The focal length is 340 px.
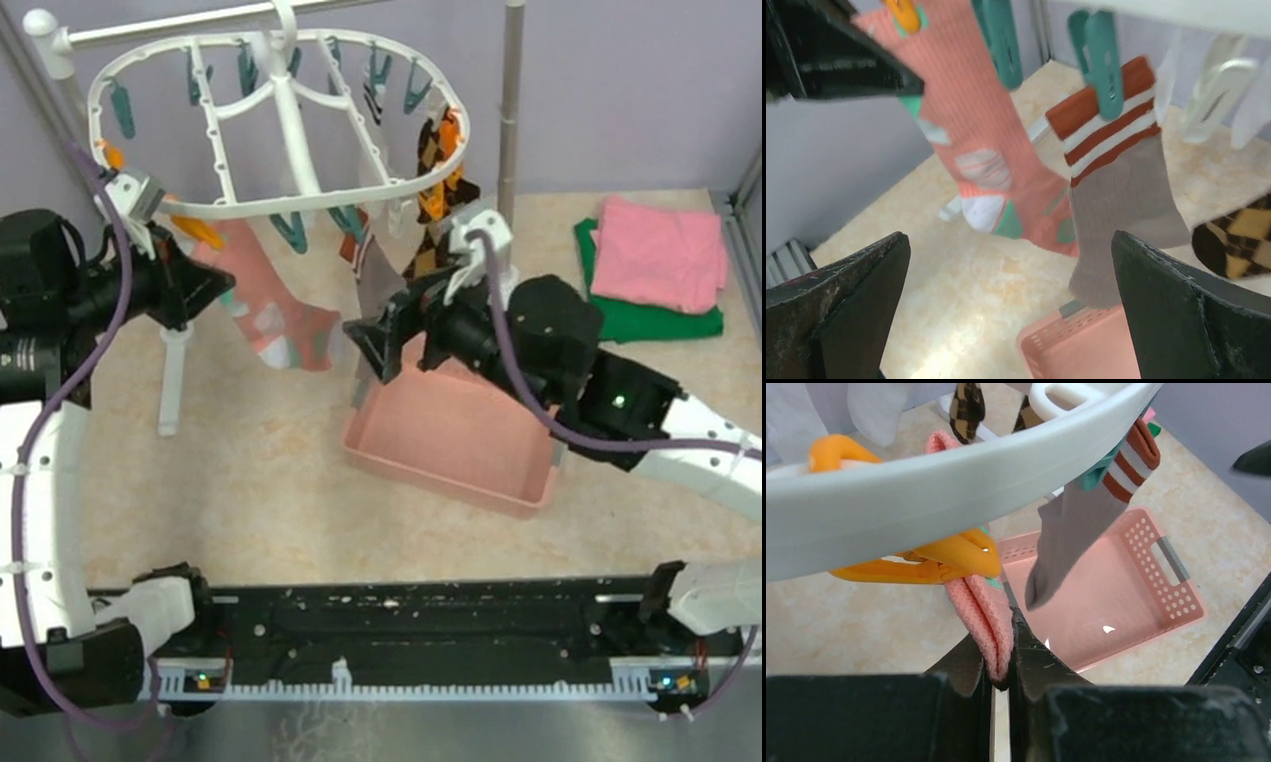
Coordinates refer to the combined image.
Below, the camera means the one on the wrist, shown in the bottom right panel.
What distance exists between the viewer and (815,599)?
1.543ft

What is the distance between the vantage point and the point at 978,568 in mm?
96

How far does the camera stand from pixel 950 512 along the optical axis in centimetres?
6.8

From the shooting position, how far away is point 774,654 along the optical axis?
1.410 ft

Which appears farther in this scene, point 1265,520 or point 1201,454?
point 1201,454

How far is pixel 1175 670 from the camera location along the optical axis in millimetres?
569

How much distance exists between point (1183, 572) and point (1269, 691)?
0.259 m

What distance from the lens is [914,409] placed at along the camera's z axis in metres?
0.658

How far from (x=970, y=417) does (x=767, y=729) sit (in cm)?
48.7

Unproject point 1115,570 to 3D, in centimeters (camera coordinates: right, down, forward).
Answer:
(17.3, -0.4, 61.8)

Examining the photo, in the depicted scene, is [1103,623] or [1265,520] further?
[1265,520]

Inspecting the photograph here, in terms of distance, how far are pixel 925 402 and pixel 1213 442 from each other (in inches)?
26.58

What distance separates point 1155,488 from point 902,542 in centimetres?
75.4

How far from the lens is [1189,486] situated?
0.762 metres

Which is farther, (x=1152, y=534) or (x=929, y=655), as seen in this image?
(x=1152, y=534)

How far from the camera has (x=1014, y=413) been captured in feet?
2.366

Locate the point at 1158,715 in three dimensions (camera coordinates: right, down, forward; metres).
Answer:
(0.013, 0.013, 0.032)
